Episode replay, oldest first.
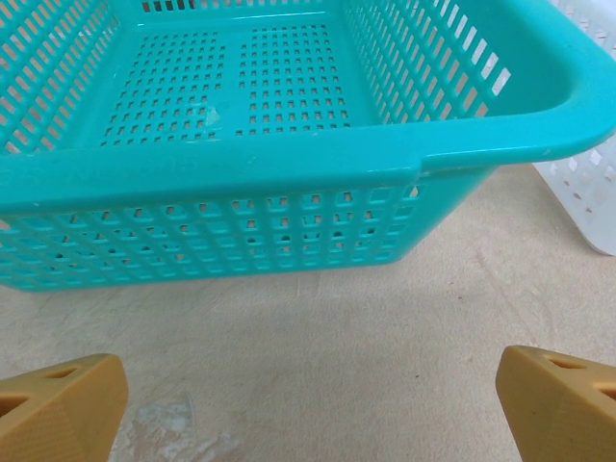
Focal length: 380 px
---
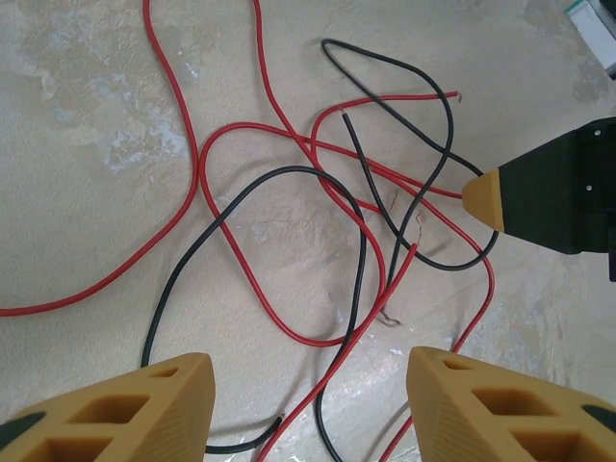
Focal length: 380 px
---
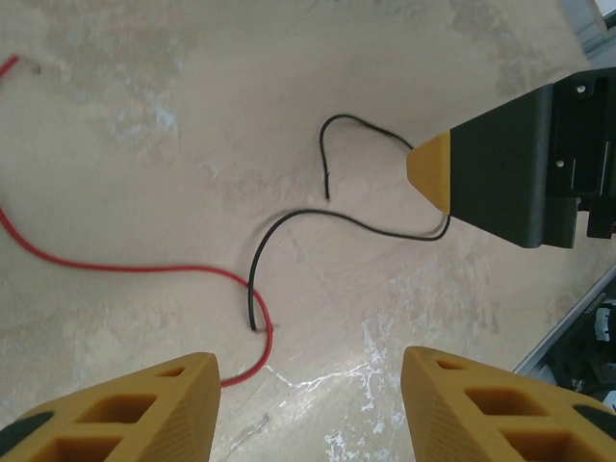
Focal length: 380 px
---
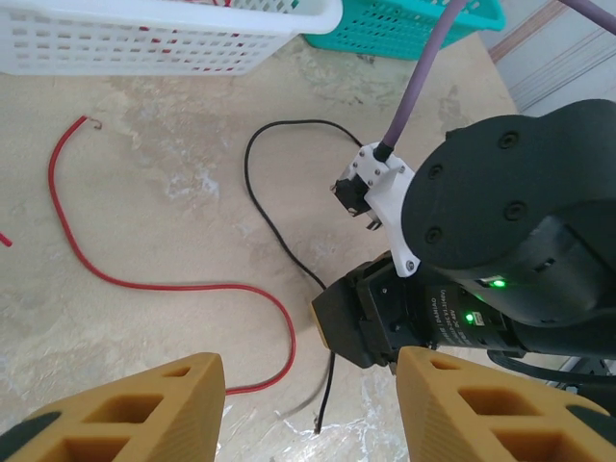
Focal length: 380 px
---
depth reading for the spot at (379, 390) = 313 millimetres
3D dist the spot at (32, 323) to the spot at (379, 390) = 254 millimetres
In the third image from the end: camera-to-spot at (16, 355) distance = 158 millimetres
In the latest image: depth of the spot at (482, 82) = 598 millimetres
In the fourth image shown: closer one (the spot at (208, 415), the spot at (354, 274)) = the spot at (208, 415)
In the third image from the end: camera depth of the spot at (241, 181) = 208 millimetres
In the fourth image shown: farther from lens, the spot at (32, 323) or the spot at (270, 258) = the spot at (270, 258)
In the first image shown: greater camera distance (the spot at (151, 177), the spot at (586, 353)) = the spot at (586, 353)
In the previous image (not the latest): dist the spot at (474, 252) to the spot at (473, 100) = 164 millimetres
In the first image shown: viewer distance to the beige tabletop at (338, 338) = 164 millimetres
